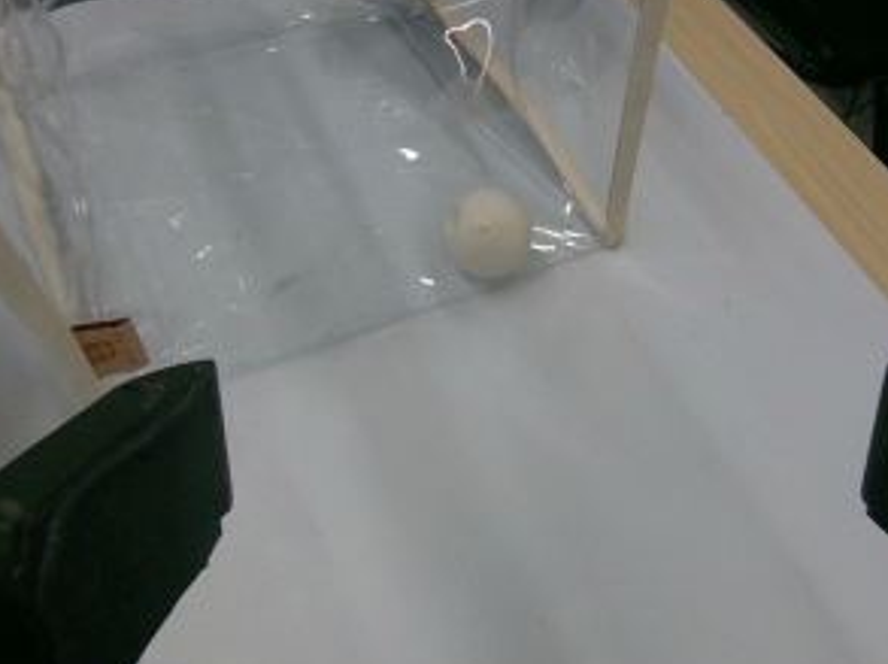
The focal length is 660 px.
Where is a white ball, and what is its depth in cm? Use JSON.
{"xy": [489, 219], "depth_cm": 28.3}
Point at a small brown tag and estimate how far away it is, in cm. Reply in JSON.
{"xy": [110, 341], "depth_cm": 22.4}
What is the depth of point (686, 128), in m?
0.39
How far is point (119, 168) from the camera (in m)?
0.32
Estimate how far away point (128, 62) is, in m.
0.36
